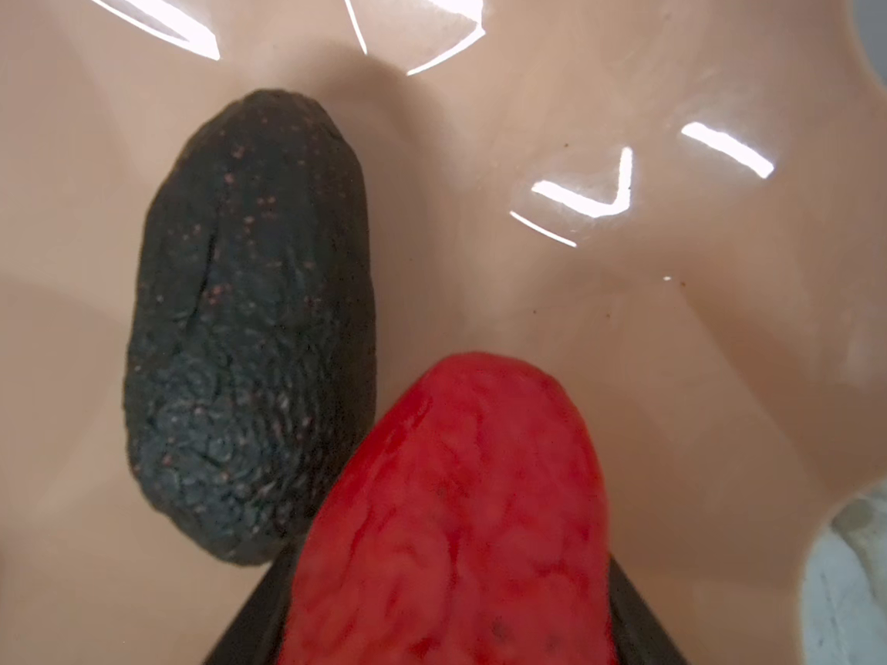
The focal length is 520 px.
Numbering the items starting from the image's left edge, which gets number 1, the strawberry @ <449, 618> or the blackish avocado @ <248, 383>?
the blackish avocado
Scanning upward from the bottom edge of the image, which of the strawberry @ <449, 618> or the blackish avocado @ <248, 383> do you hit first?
the strawberry
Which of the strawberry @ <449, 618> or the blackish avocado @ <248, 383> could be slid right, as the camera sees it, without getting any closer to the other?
the strawberry
